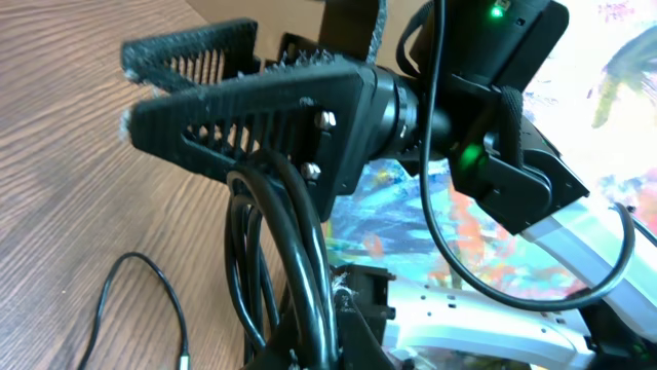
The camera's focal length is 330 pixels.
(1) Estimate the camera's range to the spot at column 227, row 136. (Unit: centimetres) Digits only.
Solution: 11.9
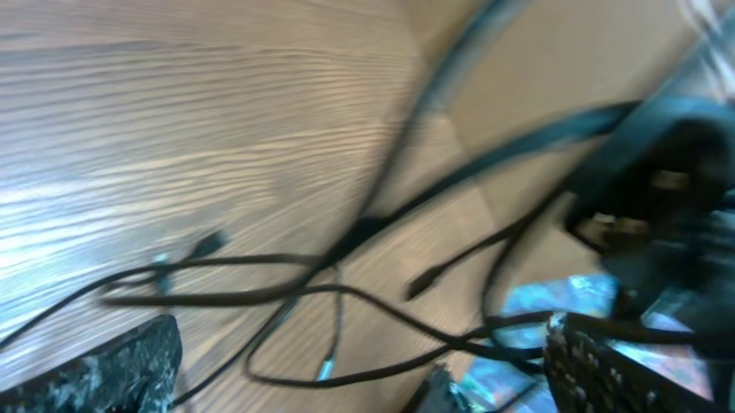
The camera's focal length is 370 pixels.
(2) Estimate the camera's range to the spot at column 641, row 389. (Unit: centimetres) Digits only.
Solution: 6.4
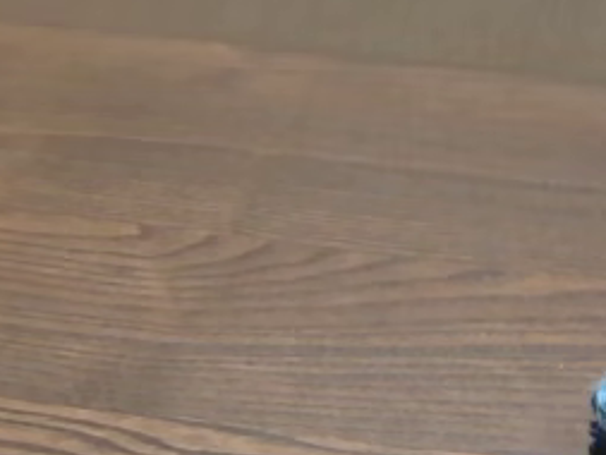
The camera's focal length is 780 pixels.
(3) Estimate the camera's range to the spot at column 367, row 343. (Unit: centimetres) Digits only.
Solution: 35.4
